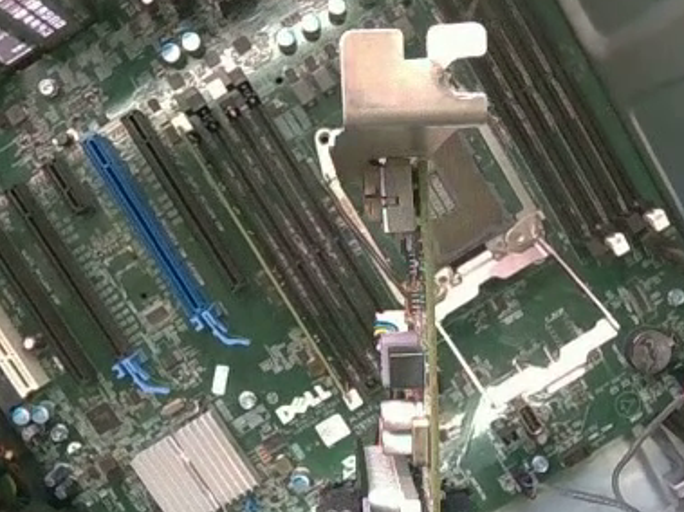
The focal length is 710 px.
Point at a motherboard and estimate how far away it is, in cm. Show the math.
Pixel: (147, 231)
Endpoints: (16, 426), (587, 69)
Size in pixels = √((587 - 16)² + (426 - 69)²) = 673 px
Actual size ≈ 30.4 cm
Distance = focal length · actual size / size in pixels = 710 · 30.4 / 673 = 32.1 cm
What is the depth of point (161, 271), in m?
0.315
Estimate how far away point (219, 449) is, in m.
0.323
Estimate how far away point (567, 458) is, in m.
0.336
